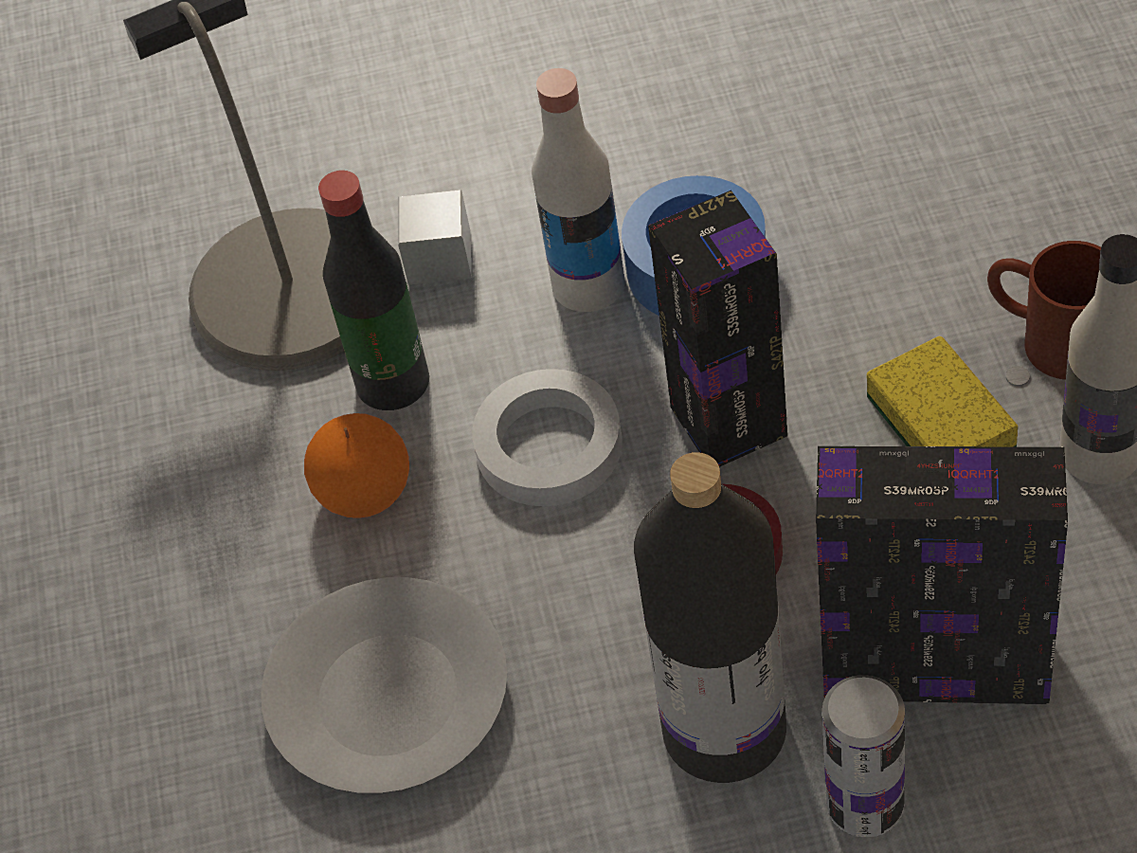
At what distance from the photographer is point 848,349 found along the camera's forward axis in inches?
73.78

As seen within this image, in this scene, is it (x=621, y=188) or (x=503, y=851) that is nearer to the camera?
(x=503, y=851)

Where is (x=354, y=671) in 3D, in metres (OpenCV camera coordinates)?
(-0.156, 0.179, 1.741)

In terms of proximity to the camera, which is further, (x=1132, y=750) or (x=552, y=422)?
(x=552, y=422)

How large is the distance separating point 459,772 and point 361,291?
365 millimetres

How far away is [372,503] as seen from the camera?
70.41 inches

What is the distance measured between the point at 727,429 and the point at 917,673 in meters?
0.25

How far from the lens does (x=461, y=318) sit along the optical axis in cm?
193.6

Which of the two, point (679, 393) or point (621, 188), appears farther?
point (621, 188)

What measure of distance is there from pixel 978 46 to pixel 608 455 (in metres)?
0.54

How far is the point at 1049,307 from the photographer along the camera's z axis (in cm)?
177.5

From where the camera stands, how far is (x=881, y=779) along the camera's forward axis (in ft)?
5.10

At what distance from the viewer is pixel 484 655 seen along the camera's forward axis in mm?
1723

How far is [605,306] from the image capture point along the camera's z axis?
75.83 inches

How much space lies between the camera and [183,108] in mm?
2117

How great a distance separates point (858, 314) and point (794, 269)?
0.07m

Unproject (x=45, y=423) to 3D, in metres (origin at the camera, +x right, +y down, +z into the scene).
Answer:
(-0.421, -0.003, 1.918)
